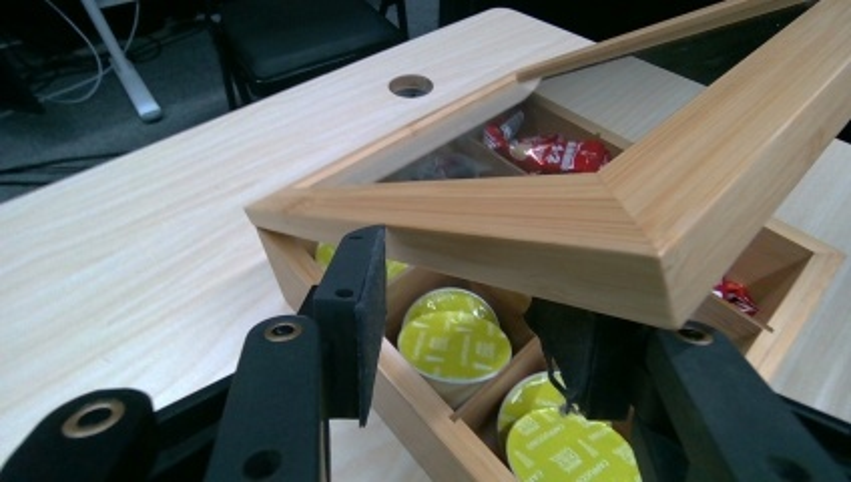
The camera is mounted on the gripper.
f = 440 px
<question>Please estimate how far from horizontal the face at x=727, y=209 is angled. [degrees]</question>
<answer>approximately 54°</answer>
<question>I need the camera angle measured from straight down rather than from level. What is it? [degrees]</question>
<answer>approximately 41°</answer>
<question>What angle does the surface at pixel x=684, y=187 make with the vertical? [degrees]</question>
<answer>approximately 68°</answer>
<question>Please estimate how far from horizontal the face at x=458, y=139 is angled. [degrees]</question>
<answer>approximately 20°</answer>
